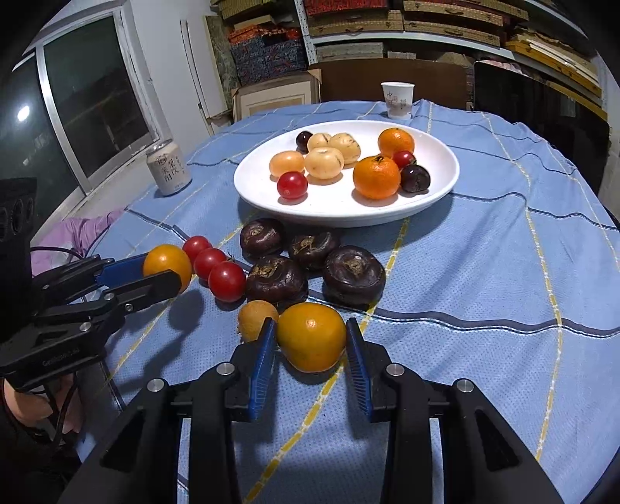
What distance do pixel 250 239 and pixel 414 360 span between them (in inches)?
6.12

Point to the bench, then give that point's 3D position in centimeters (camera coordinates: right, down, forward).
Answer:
(484, 290), at (12.8, 1.9, 14.2)

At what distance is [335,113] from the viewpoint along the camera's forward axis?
0.505 m

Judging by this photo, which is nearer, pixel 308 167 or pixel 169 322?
pixel 169 322

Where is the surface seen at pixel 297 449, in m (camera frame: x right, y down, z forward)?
(-0.007, 0.098, 0.100)

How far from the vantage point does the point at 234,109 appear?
134.5 cm

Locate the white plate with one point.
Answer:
(349, 211)

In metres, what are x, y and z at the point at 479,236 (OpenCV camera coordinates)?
(0.148, -0.025, 0.172)

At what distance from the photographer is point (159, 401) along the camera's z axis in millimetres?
56

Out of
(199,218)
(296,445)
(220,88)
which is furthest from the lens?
(220,88)

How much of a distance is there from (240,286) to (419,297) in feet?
0.417

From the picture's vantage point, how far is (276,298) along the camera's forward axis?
0.506ft

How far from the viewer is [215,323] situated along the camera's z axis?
16.8 centimetres

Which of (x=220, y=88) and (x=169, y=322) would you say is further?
(x=220, y=88)

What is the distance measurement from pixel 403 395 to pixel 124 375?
210 mm

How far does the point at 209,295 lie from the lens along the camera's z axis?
188 millimetres

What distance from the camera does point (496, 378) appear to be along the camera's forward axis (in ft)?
0.323

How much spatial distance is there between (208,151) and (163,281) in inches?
17.82

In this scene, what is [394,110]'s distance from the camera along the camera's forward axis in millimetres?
418
